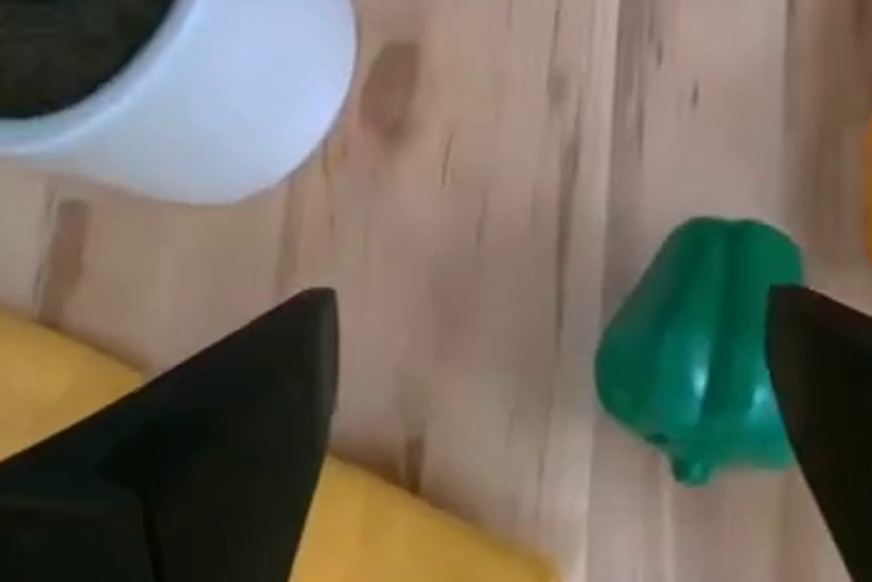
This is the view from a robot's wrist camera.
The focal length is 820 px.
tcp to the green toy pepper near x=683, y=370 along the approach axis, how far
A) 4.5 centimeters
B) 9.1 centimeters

A)

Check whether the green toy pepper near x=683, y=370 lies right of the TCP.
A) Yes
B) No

A)

